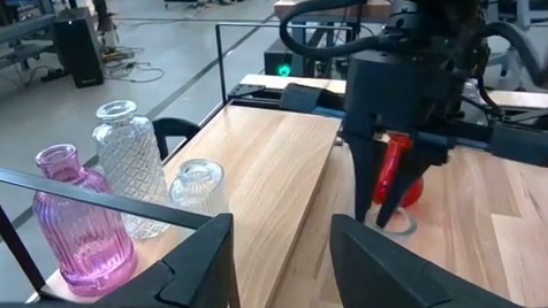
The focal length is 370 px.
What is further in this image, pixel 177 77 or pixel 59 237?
pixel 177 77

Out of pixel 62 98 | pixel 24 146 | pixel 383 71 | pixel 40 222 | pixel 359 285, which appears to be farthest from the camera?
pixel 62 98

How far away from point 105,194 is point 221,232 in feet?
0.49

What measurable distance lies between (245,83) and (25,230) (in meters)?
1.51

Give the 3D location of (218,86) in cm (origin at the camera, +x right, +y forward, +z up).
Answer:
(-47.5, 314.4, 56.5)

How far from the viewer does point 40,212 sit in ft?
0.91

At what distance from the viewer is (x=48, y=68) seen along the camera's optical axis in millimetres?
3511

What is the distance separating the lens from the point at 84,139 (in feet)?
8.00

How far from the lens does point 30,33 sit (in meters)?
3.13

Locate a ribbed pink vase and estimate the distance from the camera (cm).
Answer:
(89, 223), 28.6 cm

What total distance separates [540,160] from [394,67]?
0.10 meters

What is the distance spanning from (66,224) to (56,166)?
4.8cm

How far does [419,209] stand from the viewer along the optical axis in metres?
0.46

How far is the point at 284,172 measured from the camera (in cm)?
46.3

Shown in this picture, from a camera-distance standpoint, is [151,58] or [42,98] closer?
[42,98]

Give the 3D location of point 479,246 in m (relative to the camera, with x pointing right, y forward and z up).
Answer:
(0.221, 0.409, -0.100)

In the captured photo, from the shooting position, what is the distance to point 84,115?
276.4cm

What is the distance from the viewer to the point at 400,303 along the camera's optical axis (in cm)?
6.8
